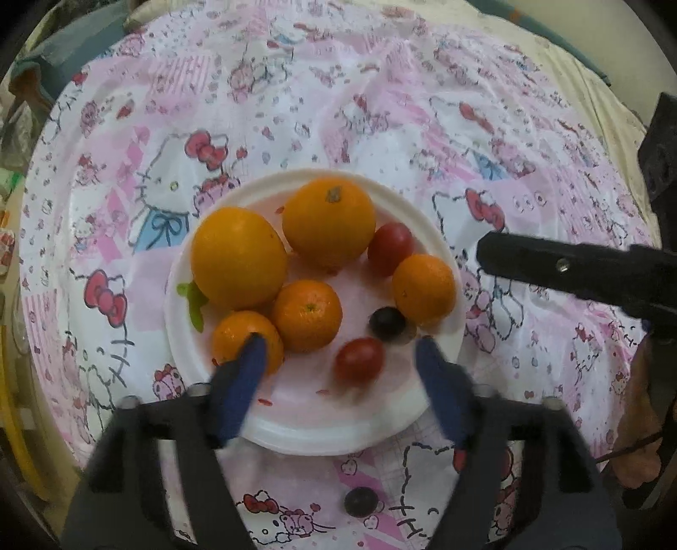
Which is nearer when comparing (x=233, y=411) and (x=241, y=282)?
(x=233, y=411)

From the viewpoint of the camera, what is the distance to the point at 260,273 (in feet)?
0.454

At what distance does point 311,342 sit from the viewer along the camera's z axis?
0.473ft

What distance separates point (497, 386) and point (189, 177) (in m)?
0.302

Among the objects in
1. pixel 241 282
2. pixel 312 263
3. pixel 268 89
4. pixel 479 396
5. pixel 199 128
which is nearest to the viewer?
pixel 479 396

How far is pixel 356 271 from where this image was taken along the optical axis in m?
0.190

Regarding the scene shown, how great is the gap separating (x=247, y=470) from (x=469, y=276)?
217 millimetres

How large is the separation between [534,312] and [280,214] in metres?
0.241

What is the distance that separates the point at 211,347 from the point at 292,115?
21.7 centimetres

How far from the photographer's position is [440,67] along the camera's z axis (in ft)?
0.919

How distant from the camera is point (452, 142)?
0.240m

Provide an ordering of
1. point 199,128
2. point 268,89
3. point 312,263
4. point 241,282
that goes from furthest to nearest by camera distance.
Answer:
point 268,89
point 199,128
point 312,263
point 241,282

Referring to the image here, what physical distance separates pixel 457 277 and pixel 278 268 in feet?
0.392

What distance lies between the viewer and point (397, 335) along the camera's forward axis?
168 millimetres

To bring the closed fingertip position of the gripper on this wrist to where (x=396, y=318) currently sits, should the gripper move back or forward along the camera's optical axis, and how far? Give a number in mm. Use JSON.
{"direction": "forward", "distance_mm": 34}

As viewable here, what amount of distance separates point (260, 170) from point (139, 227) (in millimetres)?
114

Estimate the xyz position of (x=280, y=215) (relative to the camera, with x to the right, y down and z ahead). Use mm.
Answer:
(-45, -42, 191)

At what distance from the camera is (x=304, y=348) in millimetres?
148

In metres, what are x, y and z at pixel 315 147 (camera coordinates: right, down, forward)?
(-0.022, -0.111, 0.216)

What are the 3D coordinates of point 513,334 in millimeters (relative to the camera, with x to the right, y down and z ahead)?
(143, 52, 176)

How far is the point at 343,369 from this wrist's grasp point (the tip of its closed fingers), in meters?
0.028

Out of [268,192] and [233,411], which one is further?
[268,192]

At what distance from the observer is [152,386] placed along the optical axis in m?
0.128

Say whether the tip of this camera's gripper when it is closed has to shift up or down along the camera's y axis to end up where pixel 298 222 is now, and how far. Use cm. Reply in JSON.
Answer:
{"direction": "up", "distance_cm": 6.4}

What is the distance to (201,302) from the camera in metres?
0.156

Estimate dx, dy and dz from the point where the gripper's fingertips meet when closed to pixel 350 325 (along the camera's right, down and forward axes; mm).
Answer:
(8, 2, 45)
